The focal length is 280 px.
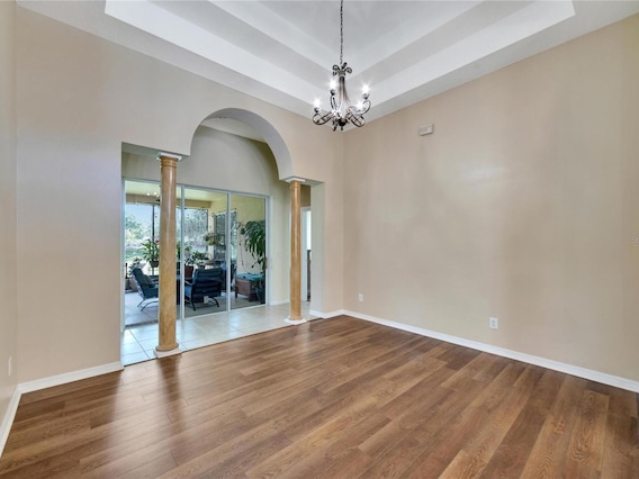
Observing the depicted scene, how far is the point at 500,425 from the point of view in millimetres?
2223

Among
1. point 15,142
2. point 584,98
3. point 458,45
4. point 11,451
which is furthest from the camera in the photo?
point 458,45

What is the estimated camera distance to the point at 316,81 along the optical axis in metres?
4.53

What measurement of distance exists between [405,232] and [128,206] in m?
4.65

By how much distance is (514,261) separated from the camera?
11.3 ft

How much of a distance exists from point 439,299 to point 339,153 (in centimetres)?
319

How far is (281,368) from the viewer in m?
3.15

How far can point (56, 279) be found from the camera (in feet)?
8.91

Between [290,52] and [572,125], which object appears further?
[290,52]

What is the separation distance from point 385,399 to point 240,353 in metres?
1.88

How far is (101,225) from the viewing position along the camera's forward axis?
2.97m

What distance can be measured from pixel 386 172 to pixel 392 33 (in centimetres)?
192

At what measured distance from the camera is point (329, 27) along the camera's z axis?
11.9 ft

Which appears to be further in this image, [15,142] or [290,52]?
[290,52]

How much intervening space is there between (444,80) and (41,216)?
494 centimetres

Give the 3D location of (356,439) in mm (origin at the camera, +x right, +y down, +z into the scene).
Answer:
(260, 1437, 2035)

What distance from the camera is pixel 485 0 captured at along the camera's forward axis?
306 centimetres

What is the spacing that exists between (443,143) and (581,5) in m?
1.74

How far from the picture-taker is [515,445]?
2.00 m

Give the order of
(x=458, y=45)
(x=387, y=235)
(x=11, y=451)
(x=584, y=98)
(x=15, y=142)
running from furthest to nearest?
(x=387, y=235) > (x=458, y=45) > (x=584, y=98) > (x=15, y=142) > (x=11, y=451)

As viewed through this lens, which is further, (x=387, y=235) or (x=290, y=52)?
(x=387, y=235)

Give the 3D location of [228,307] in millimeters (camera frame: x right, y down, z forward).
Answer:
(-1870, 1402, 5740)

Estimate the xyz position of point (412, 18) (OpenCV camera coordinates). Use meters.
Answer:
(1.13, -2.69, 3.47)
